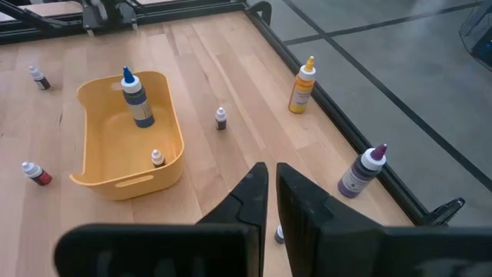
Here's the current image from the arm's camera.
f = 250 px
1. Left or right: which lateral move takes the gripper toward the small bottle seen at x=366, y=168?
right
2. If the robot's other arm moved the yellow bottle seen at x=304, y=78 into line with this gripper, toward which side of the image would it move it?
left
3. with the yellow bottle seen at x=304, y=78 as reference, is the small bottle seen at x=366, y=168 up or down in the image
down
